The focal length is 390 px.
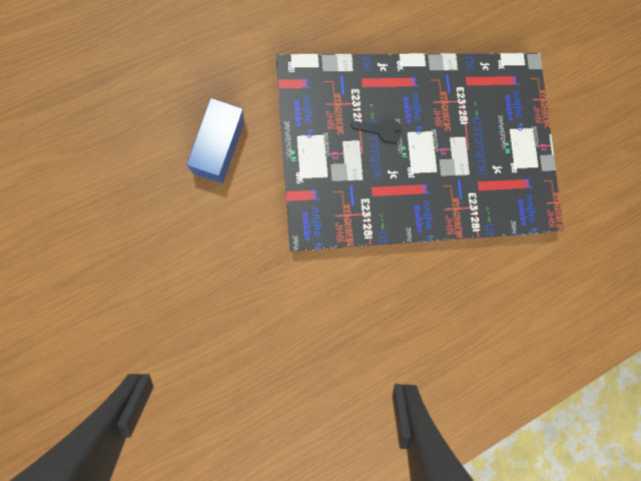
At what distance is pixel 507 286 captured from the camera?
34.6 centimetres

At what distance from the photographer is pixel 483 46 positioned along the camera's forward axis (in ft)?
1.200

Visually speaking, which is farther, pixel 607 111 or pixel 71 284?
pixel 607 111

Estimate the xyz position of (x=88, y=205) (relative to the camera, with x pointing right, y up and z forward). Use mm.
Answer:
(-186, 28, 308)

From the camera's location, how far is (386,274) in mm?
333

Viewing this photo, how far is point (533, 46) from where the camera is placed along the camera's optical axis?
37.3 cm

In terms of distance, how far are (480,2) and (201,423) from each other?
452 millimetres

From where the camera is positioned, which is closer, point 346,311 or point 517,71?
point 346,311

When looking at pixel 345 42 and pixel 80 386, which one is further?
pixel 345 42

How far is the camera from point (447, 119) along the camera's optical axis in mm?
336

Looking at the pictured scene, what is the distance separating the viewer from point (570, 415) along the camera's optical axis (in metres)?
1.149

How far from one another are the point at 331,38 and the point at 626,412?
1.423 m

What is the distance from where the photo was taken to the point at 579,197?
363 mm

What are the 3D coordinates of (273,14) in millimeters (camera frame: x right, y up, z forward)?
(-41, 201, 343)

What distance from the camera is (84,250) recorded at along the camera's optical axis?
305 millimetres

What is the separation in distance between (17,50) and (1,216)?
0.136 meters

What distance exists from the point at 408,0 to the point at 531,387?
1.212 ft
